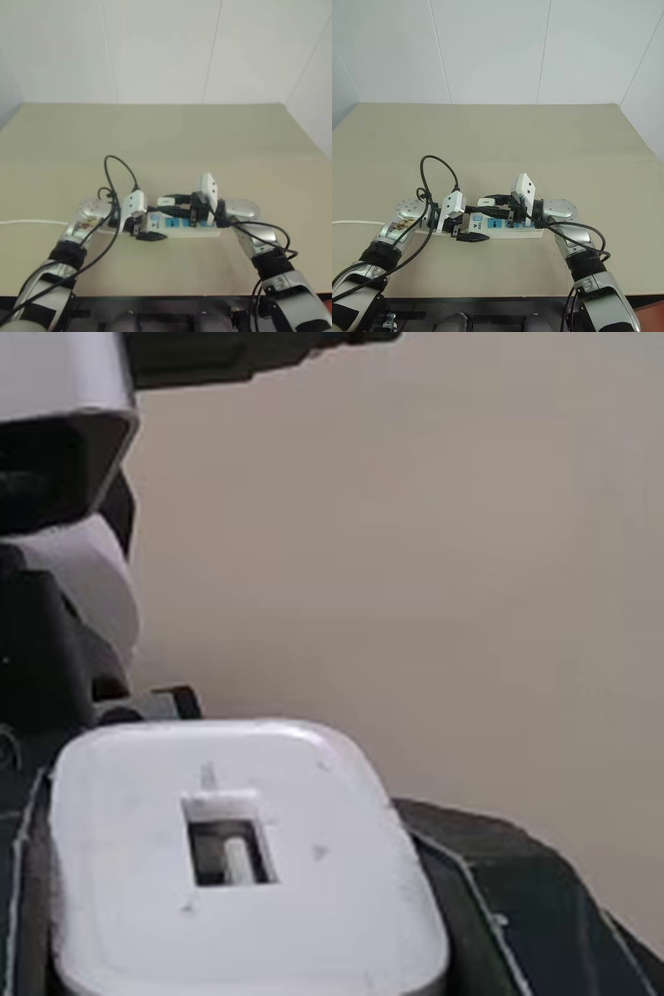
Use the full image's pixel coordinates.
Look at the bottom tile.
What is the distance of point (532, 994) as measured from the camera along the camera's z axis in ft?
0.23

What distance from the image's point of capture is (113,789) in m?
0.08

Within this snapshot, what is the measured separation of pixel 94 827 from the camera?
80 mm

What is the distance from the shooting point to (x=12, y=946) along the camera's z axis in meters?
0.07

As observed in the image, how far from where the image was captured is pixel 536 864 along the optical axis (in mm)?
81

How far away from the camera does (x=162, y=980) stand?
6.9cm

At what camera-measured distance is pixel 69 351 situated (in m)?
0.12
